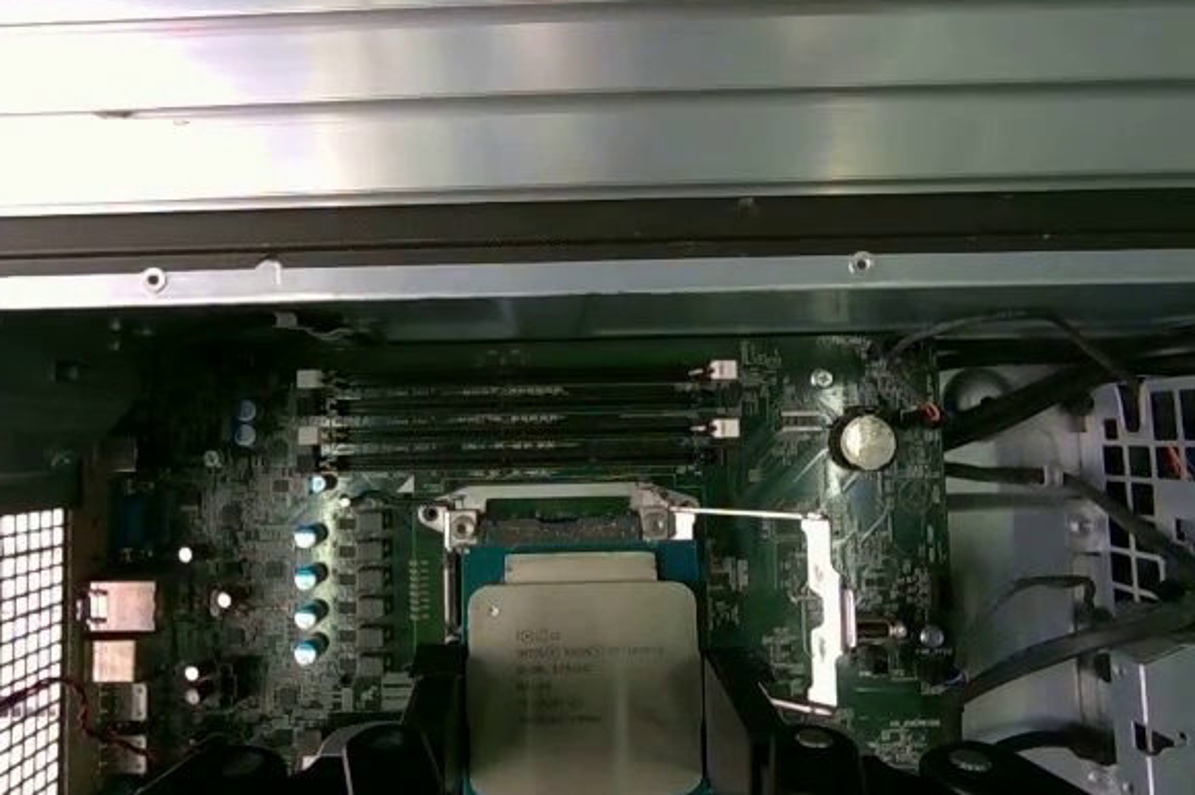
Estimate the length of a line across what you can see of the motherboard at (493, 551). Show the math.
True size ≈ 30.2 cm
Edge pixels: (116, 553), (946, 550)
Apparent size = √((946 - 116)² + (553 - 550)²) = 830 px
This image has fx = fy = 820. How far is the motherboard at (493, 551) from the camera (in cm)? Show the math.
Distance from the camera = focal length × true size / apparent size = 820 × 30.2 / 830 = 29.8 cm
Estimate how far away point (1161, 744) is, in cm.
21.2
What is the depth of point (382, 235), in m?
0.16
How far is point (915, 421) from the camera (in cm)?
30.0
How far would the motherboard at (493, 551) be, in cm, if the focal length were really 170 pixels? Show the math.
Distance from the camera = focal length × true size / apparent size = 170 × 30.2 / 830 = 6.2 cm
